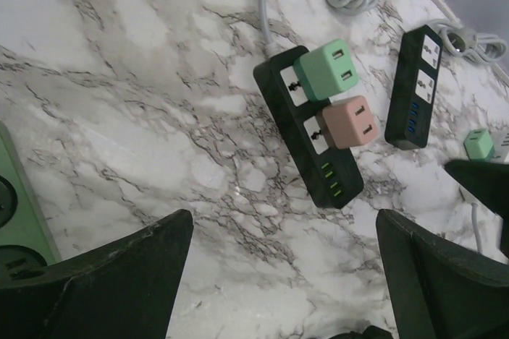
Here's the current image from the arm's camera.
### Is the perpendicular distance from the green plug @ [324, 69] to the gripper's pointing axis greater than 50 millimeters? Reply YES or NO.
NO

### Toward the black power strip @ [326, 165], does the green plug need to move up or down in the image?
down

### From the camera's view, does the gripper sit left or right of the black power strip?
left

